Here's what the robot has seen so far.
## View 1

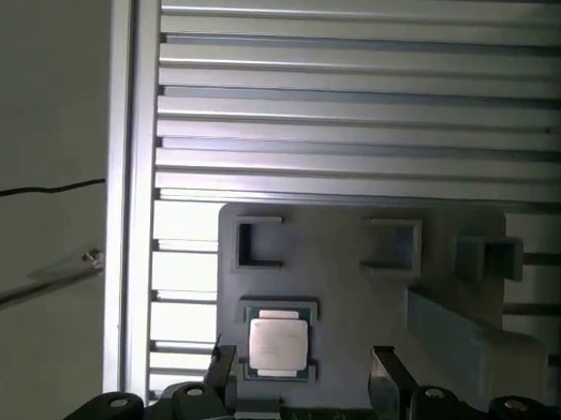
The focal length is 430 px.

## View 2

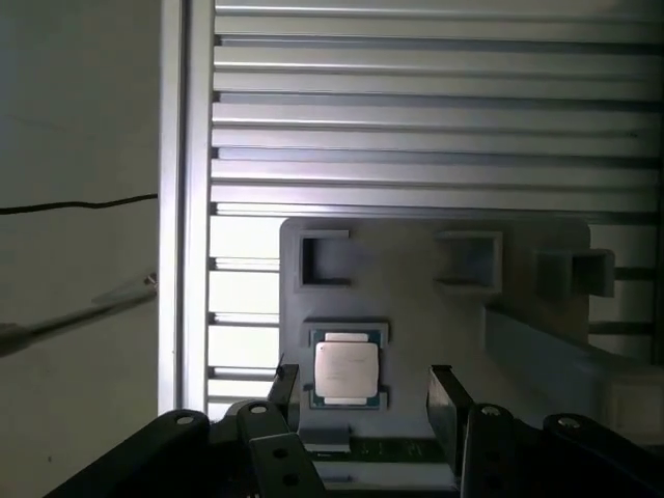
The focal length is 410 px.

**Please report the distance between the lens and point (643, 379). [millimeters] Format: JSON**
{"value_mm": 148}

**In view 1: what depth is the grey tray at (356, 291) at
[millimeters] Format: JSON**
{"value_mm": 319}

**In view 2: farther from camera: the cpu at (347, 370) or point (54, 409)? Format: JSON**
{"value": "point (54, 409)"}

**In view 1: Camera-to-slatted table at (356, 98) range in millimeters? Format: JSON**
{"value_mm": 328}

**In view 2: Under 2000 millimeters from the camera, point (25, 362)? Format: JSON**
{"value": true}

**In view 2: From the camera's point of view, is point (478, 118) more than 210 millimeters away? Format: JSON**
{"value": true}

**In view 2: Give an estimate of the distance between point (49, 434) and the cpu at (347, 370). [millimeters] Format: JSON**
{"value_mm": 1286}

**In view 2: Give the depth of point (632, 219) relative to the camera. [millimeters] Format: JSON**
{"value_mm": 289}

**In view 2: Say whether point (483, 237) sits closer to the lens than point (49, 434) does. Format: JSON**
{"value": true}

